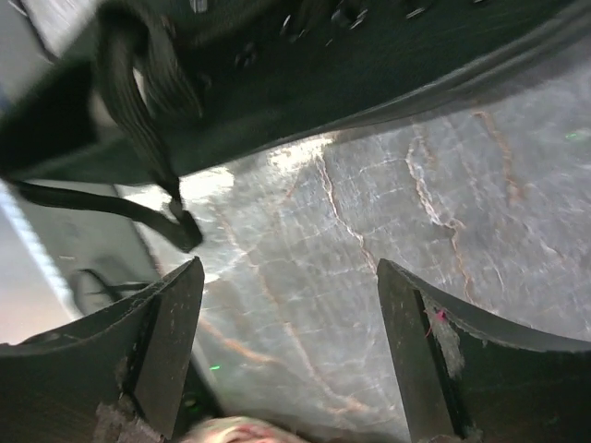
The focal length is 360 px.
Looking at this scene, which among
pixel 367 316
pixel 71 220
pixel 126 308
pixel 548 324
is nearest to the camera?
pixel 126 308

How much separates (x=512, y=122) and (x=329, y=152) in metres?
0.071

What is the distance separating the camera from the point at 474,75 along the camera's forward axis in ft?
0.336

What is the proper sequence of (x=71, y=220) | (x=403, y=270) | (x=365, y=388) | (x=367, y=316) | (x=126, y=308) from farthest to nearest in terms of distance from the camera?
(x=71, y=220) → (x=365, y=388) → (x=367, y=316) → (x=403, y=270) → (x=126, y=308)

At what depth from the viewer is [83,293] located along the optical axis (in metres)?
0.276

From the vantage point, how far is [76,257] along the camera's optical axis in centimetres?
27.3

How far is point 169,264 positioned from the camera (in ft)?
0.786

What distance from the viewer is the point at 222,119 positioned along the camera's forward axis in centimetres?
12.6

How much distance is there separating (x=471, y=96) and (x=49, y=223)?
0.946 ft

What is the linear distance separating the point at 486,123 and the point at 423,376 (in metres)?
0.092

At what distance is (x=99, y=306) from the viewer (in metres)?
0.275

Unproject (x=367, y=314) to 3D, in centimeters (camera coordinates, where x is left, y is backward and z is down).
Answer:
(-3.9, -19.1, 4.9)

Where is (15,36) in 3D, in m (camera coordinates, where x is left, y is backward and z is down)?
(0.161, -0.207, -0.107)

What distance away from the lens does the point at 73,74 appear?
124 millimetres

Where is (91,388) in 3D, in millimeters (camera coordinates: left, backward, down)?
(39, -69, 32)

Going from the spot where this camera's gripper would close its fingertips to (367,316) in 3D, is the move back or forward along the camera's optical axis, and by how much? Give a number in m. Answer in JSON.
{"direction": "forward", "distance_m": 0.042}

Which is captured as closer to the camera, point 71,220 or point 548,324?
point 548,324

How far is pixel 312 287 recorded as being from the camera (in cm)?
19.8

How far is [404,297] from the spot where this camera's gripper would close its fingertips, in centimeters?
5.0

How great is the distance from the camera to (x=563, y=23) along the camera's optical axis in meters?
0.088

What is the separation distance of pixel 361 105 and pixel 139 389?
0.104m

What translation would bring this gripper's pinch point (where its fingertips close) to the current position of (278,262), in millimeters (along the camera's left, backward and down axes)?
(7, -52, 2)

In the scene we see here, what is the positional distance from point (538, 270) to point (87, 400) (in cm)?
16.1

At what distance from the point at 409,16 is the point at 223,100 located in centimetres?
6.0

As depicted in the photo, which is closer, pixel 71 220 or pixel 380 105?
pixel 380 105

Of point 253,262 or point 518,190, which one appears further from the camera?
point 253,262

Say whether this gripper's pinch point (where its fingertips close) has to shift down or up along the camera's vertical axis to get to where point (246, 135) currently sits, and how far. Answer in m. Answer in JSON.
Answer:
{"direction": "up", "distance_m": 0.053}
